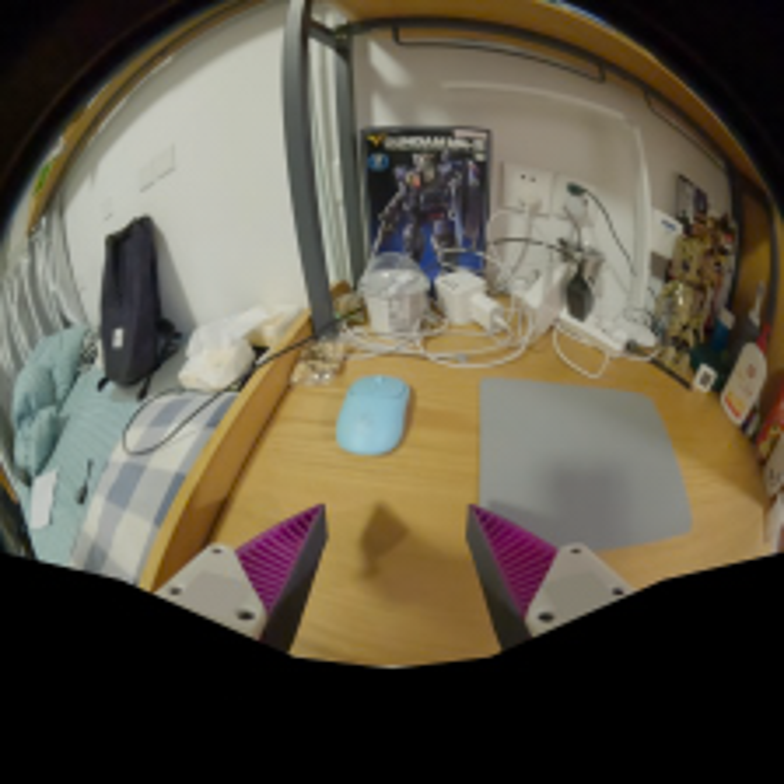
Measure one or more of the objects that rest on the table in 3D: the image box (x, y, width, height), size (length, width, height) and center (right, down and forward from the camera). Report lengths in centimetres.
- light blue computer mouse: [336, 374, 74, 81]; [9.5, 6.3, 2.9]; [-1.5, 2.4, 30.8] cm

